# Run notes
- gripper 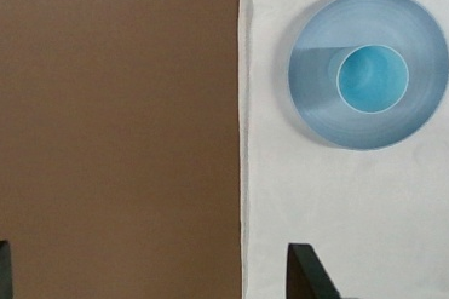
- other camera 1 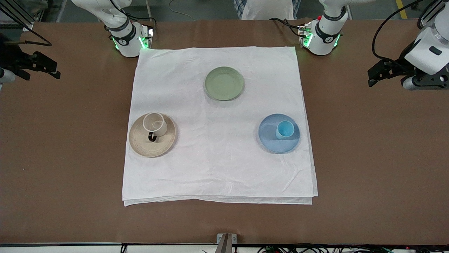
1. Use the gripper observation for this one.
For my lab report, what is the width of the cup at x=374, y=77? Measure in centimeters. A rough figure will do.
8 cm
